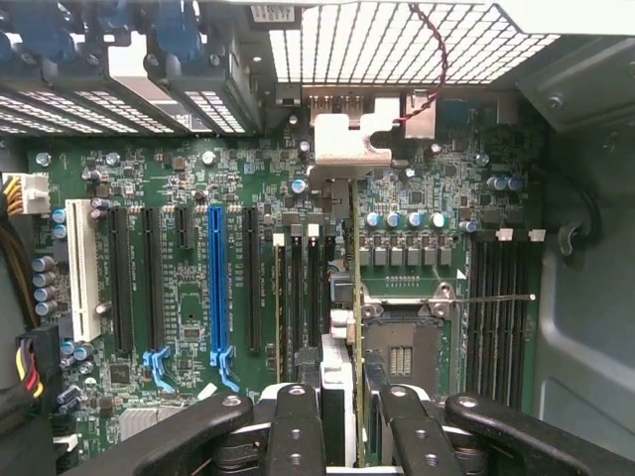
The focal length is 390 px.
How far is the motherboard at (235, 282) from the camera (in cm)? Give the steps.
True size ≈ 31.4 cm
Edge pixels: (40, 301), (534, 254)
Apparent size = √((534 − 40)² + (301 − 254)²) = 496 px
Distance = focal length × true size / apparent size = 390 × 31.4 / 496 = 24.7 cm
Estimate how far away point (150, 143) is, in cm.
23.8
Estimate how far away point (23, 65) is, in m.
0.128
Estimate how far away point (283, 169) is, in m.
0.242
